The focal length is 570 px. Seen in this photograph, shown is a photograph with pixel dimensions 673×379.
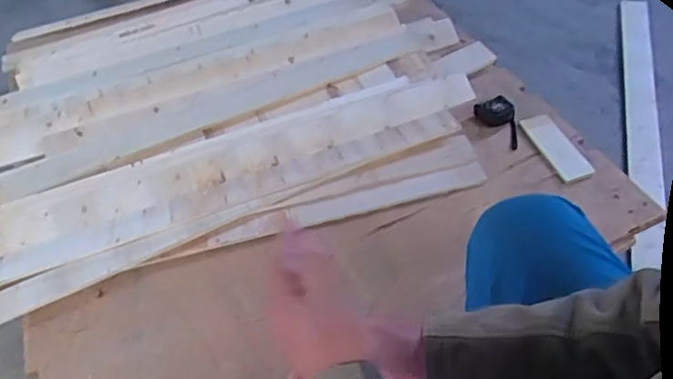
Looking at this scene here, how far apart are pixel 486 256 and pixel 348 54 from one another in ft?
2.700

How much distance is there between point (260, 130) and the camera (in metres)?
1.209

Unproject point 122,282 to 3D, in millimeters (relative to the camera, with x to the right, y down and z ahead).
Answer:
(-396, 173, 1049)

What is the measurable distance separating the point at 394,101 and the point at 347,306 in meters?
0.491

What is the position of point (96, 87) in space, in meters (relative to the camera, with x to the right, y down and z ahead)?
(-0.577, -0.244, 1.359)

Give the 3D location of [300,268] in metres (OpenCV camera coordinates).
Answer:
(-0.064, 0.141, 1.011)

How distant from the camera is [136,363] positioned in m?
0.942

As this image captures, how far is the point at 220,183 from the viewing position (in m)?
1.130

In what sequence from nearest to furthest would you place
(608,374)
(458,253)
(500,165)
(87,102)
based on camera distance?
(608,374) → (458,253) → (500,165) → (87,102)

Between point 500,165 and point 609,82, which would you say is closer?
point 500,165

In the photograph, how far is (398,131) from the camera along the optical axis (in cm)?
119.7

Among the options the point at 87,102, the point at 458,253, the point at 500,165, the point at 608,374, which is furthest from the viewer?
the point at 87,102

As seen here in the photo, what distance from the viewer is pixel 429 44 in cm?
141.4

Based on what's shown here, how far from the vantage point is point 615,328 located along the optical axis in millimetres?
467

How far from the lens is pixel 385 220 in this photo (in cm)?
108.3

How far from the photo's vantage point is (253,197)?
106.8 cm

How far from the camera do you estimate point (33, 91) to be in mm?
1346

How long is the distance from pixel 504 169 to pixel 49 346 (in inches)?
34.89

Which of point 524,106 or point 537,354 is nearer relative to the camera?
point 537,354

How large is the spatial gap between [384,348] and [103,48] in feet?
4.084

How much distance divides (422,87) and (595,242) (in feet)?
2.164

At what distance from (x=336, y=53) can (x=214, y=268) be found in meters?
0.645

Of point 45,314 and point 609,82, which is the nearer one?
point 45,314
